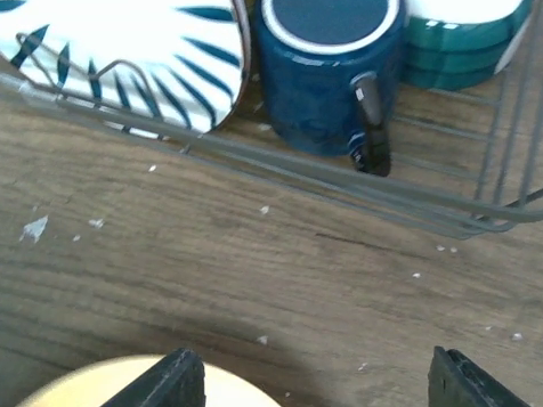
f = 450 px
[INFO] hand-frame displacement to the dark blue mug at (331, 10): right by 0.7 cm, up by 7.0 cm, forward by 18.2 cm
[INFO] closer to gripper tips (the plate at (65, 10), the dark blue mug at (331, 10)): dark blue mug
